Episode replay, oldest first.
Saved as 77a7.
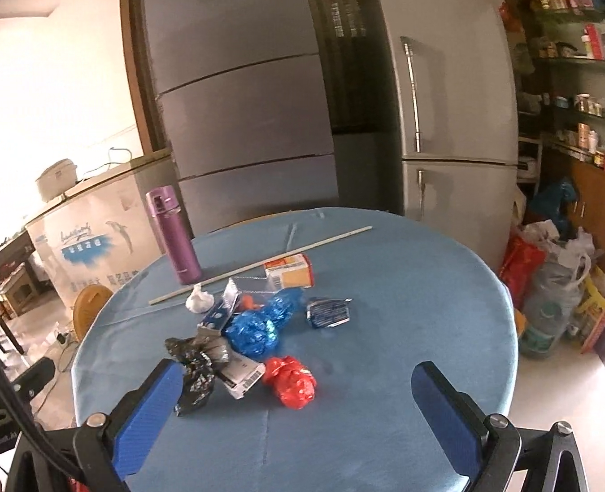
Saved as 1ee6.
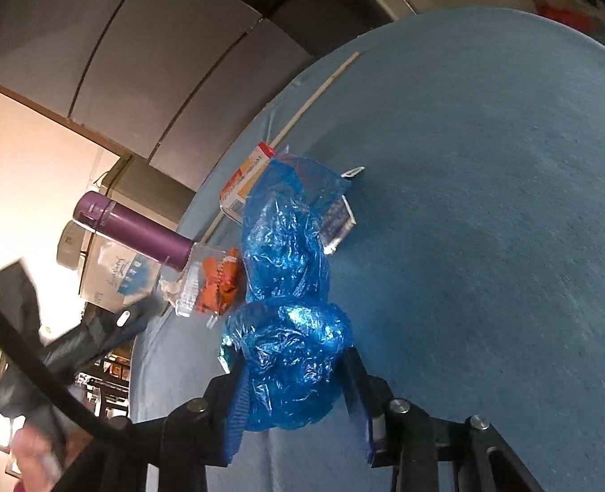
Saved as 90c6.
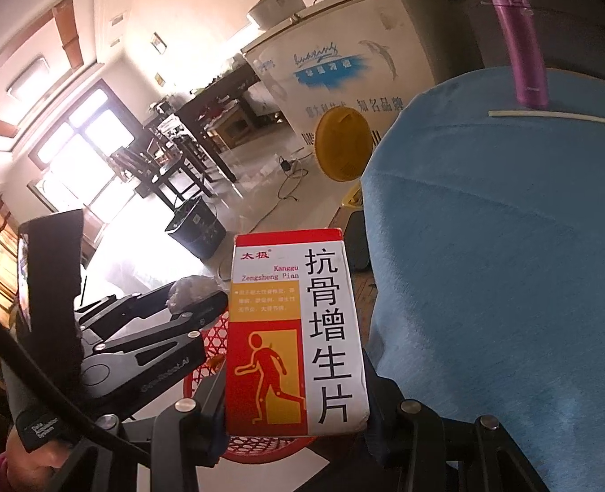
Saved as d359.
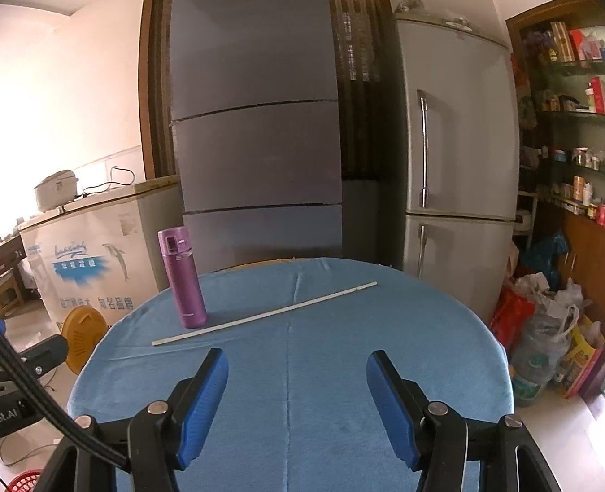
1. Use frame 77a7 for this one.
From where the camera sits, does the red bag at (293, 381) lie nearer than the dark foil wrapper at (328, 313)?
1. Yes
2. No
1
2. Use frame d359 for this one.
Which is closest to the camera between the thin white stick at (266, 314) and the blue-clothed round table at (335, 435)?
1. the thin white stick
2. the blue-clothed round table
2
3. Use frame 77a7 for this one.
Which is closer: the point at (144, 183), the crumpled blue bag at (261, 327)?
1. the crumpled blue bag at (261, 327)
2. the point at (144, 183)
1
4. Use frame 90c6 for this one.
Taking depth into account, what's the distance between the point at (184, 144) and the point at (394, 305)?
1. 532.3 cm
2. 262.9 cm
2
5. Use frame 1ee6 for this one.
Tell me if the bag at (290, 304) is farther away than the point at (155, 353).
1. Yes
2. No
2
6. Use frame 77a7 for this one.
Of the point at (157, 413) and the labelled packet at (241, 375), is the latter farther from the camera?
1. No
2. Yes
2
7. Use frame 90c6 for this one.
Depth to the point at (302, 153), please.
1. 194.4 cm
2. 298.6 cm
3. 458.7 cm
1
